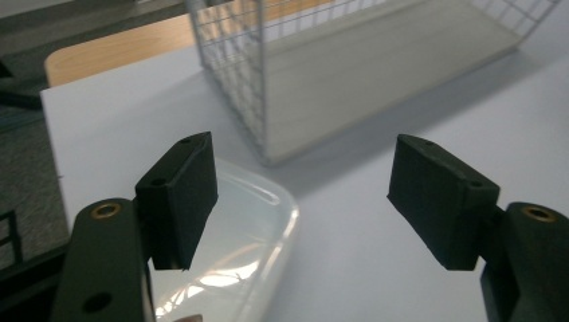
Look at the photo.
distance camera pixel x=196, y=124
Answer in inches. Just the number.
12.3
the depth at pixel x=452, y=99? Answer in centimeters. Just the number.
34.7
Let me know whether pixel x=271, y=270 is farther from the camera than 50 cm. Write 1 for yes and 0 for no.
0
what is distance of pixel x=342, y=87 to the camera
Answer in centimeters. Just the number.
32.8
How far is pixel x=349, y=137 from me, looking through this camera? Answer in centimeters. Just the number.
31.2
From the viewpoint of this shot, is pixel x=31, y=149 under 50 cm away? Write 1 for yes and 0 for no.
0
